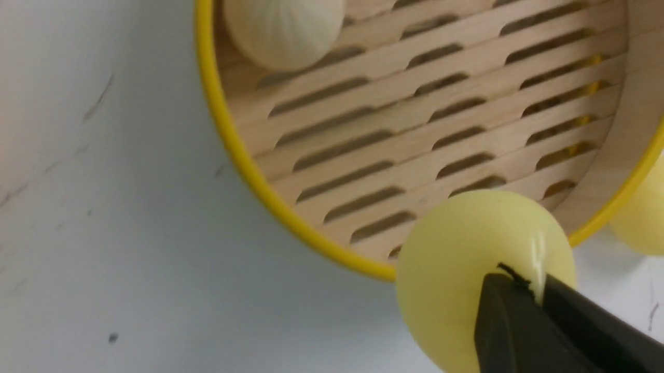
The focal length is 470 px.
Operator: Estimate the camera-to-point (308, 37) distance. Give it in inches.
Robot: About 7.8 inches.
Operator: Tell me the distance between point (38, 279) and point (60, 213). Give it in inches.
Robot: About 1.4 inches.
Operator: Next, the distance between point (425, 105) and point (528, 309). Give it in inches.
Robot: About 6.1 inches.
